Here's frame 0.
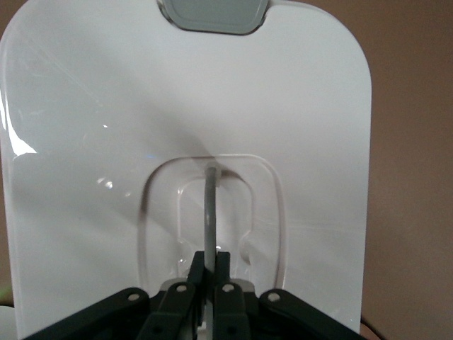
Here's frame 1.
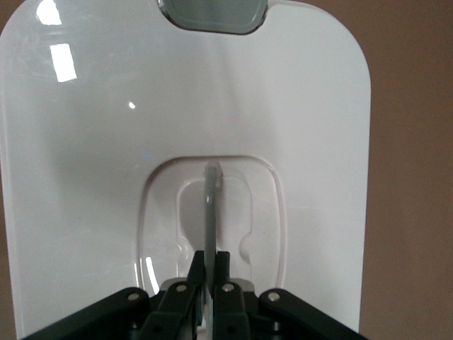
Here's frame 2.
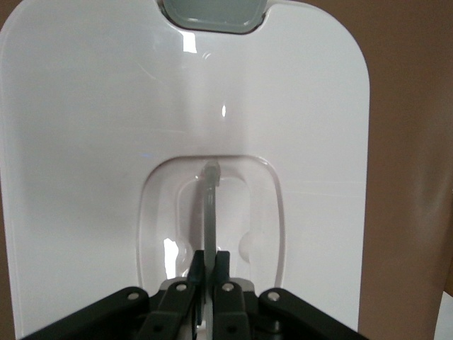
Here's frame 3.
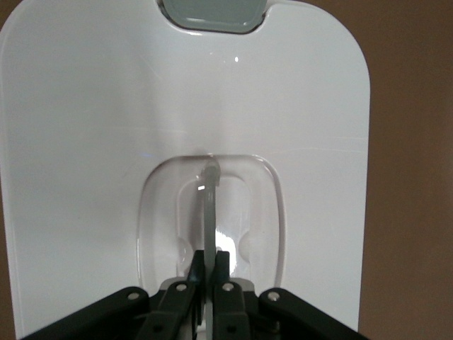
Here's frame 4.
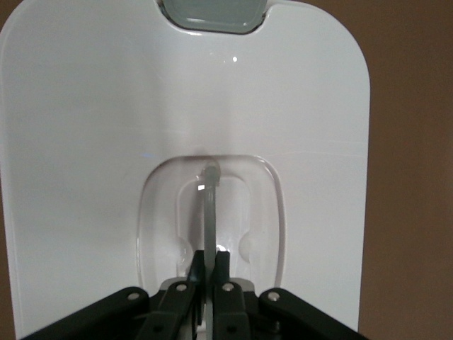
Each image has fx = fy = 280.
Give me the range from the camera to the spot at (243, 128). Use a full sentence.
The camera is separated from the spot at (243, 128) by 18.0 centimetres.
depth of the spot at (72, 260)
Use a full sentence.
Measured from the camera, the spot at (72, 260) is 16.4 centimetres away.
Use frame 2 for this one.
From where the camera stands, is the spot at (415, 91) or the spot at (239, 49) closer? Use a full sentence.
Measured from the camera, the closer of the spot at (415, 91) and the spot at (239, 49) is the spot at (239, 49).
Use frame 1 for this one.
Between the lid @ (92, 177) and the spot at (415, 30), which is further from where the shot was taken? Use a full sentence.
Ranking the spot at (415, 30) and the lid @ (92, 177) by depth, the farther comes out as the spot at (415, 30).
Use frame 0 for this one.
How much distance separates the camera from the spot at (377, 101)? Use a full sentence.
The camera sees the spot at (377, 101) at a depth of 39.9 centimetres.
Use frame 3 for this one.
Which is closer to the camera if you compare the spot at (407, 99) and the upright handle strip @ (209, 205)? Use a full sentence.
Comparing the spot at (407, 99) with the upright handle strip @ (209, 205), the nearer to the camera is the upright handle strip @ (209, 205).
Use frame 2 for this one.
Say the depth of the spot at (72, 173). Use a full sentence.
The spot at (72, 173) sits 16.0 centimetres from the camera.
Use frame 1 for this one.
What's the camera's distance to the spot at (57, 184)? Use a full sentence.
From the look of it, the spot at (57, 184) is 15.9 centimetres from the camera.
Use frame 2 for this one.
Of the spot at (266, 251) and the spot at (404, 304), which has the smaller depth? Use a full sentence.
Measured from the camera, the closer of the spot at (266, 251) and the spot at (404, 304) is the spot at (266, 251).
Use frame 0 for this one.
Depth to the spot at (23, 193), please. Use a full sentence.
The camera sees the spot at (23, 193) at a depth of 15.6 centimetres.
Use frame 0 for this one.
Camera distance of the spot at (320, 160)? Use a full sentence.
In camera coordinates, the spot at (320, 160) has a depth of 18.7 centimetres.
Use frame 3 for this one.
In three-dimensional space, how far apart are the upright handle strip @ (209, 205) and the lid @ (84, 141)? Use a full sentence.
The distance of the upright handle strip @ (209, 205) from the lid @ (84, 141) is about 8.3 centimetres.
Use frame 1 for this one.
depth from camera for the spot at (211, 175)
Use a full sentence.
The spot at (211, 175) has a depth from the camera of 17.2 centimetres.
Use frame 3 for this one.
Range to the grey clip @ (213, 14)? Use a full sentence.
From where the picture was taken, the grey clip @ (213, 14) is about 17.2 centimetres away.
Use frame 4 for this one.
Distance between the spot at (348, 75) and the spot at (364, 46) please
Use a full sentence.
Going straight from the spot at (348, 75) to the spot at (364, 46) covers 24.4 centimetres.
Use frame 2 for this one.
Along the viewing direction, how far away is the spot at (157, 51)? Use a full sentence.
Relative to the camera, the spot at (157, 51) sits at a depth of 15.9 centimetres.
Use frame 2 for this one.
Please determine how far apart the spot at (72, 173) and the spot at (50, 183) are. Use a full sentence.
The distance of the spot at (72, 173) from the spot at (50, 183) is about 1.4 centimetres.
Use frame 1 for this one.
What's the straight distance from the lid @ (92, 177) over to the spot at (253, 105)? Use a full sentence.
From the lid @ (92, 177) to the spot at (253, 105) it is 10.9 centimetres.
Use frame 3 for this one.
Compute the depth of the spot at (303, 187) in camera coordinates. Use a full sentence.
Relative to the camera, the spot at (303, 187) sits at a depth of 19.6 centimetres.
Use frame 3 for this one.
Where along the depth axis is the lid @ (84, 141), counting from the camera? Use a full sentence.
The lid @ (84, 141) appears at a camera distance of 16.1 centimetres.
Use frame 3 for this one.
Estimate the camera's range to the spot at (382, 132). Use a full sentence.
The spot at (382, 132) appears at a camera distance of 40.7 centimetres.
